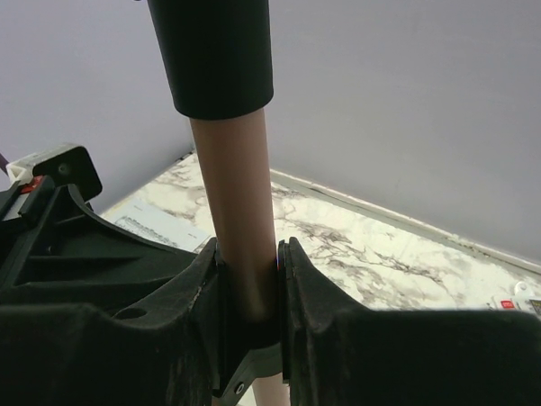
> which one closer to camera, point (401, 102) or point (300, 135)?
point (401, 102)
> Depth reading at point (491, 313) in meters? Round it. Number only.
0.03
> Camera-to-point (333, 172) range in meters? Round it. Number only.
0.67
